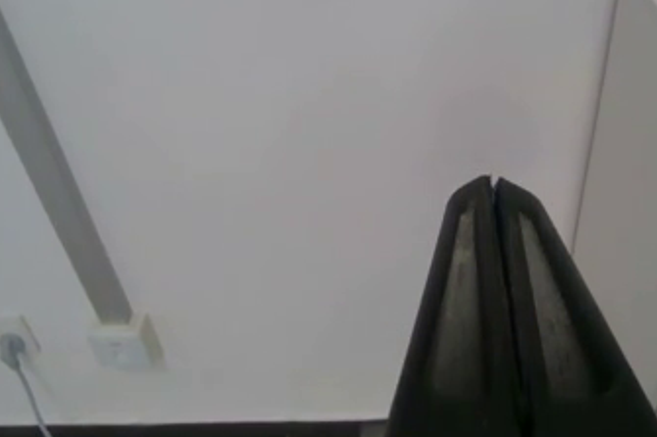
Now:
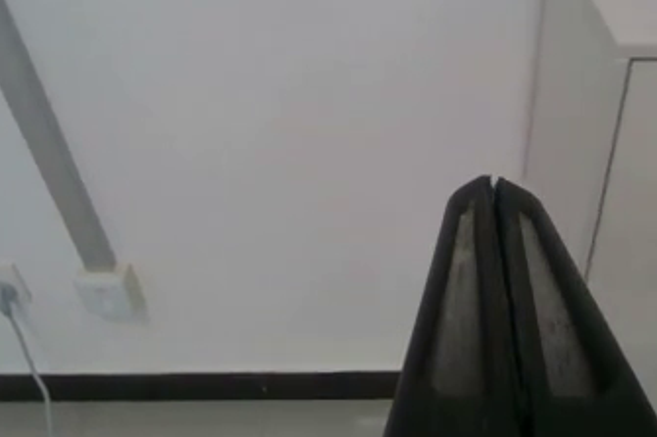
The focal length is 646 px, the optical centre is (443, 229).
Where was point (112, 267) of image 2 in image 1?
[128, 319]
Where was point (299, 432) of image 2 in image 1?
out of view
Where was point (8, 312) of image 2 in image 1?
[15, 364]
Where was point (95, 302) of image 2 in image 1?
[109, 355]
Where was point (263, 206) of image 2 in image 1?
[292, 255]
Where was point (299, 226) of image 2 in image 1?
[329, 275]
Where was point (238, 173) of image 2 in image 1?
[265, 221]
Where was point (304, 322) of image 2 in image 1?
[332, 371]
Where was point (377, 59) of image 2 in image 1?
[421, 102]
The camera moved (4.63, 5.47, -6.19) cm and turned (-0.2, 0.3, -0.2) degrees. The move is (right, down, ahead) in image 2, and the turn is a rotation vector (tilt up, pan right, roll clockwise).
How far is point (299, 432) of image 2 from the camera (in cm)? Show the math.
In image 1: out of view, so can't triangulate
Estimated depth ≈ 101.2 cm
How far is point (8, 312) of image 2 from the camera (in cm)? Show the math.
In image 1: (15, 364)
Lens distortion: small
Corrected for the turn = (15, 364) rotated by (0.2, -0.3, 0.2) degrees = (10, 361)
Parallax in y = 361 − 312 = 49 px
Pixels from centre = 361 − 229 = 132 px
Depth = (focal length × move down − pixels from centre × move ahead) ÷ parallax = (646 × 5.47 − 132 × (-6.19)) ÷ 49 = (3533.62 − (-817.08)) ÷ 49 = 4350.7 ÷ 49 = 88.8 cm
